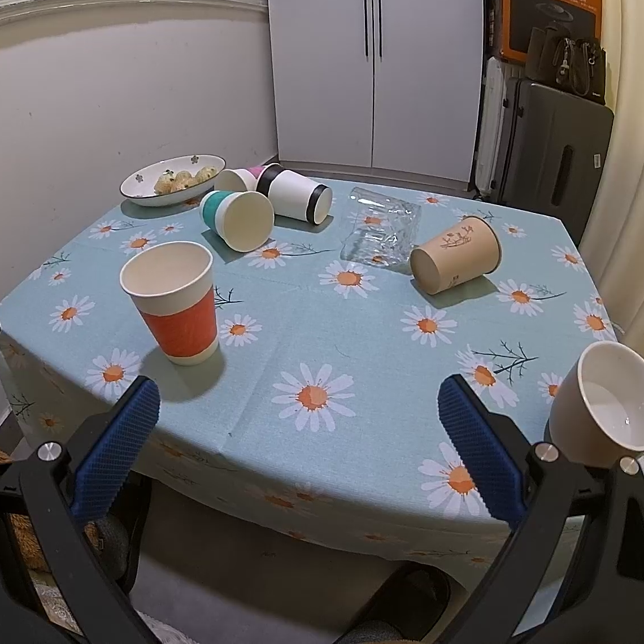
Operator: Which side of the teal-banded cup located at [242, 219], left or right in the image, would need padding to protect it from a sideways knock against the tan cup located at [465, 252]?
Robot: right
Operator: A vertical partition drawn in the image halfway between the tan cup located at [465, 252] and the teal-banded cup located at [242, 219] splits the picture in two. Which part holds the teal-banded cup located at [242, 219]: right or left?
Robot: left
